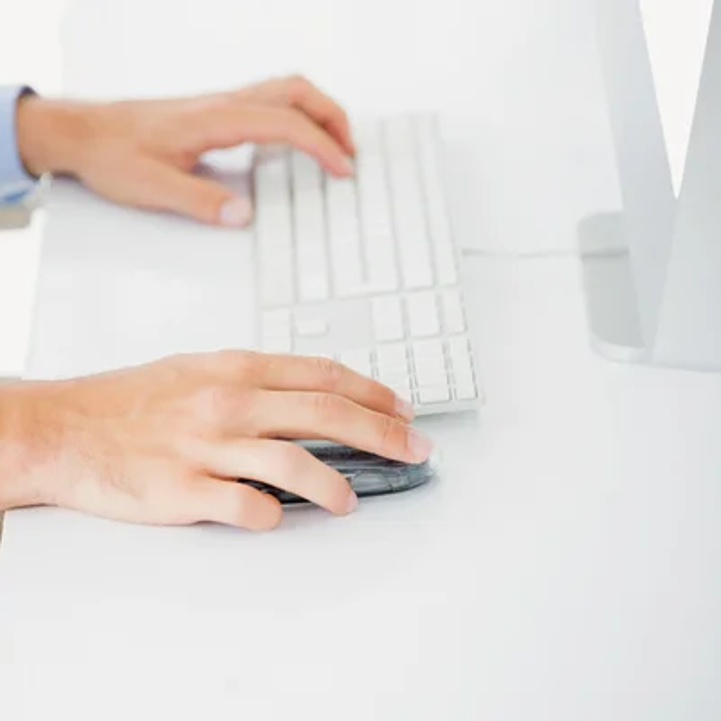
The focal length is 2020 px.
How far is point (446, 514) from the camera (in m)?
1.091
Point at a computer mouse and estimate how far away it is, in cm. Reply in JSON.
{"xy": [359, 473], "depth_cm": 109.8}
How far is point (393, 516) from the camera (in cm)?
109.5
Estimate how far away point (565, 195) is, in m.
1.286
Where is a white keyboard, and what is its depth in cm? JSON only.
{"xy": [366, 264], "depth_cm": 123.5}
